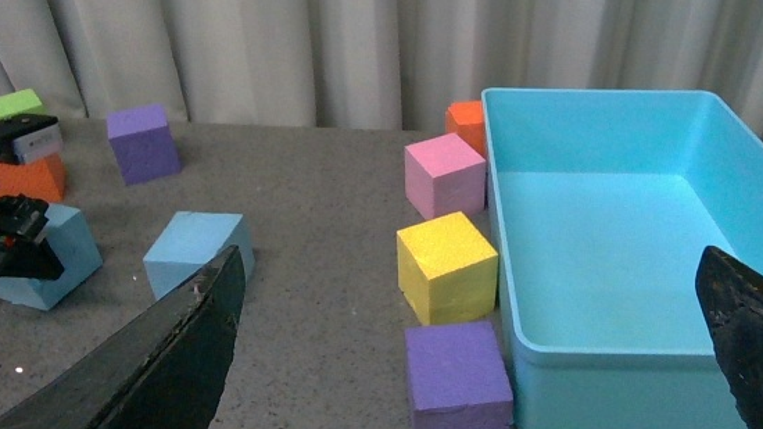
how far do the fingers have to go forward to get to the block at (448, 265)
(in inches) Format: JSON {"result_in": 8.9}
